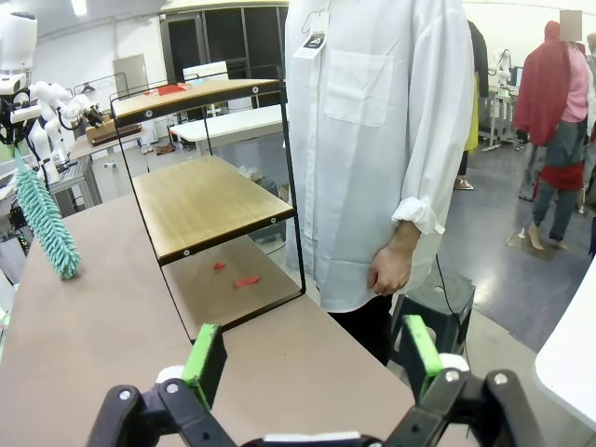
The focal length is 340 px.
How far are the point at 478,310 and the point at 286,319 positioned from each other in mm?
1406

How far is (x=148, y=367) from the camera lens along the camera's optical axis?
43.8 cm

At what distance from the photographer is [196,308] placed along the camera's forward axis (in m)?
0.550

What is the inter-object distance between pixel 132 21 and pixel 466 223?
19.011 ft

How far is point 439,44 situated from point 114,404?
58.2 centimetres

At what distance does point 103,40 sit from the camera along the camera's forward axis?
169.51 inches

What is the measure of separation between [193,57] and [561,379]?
255.49 inches

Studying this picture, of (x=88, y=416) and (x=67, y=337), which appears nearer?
(x=88, y=416)

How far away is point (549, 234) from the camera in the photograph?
1.869 metres

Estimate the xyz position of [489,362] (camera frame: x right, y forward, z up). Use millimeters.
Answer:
(850, 1242, -586)

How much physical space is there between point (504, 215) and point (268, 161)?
7.619ft

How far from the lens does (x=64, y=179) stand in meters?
1.921

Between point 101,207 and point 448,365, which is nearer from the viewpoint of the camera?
point 448,365

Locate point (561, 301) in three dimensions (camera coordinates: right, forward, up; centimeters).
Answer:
(147.6, 144.0, -39.5)

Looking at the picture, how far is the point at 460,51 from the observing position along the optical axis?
44.8 centimetres

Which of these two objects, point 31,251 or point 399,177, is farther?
point 31,251

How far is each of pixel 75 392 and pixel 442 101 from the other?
75.0 centimetres

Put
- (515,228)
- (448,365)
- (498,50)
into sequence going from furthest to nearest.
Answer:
(498,50) → (515,228) → (448,365)

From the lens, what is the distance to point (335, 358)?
0.438 metres

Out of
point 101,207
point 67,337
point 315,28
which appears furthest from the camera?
point 101,207

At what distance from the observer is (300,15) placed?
1.964ft

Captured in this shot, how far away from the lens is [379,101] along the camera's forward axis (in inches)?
21.26

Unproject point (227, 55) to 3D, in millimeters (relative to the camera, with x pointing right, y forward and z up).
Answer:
(-1347, 5719, 3356)
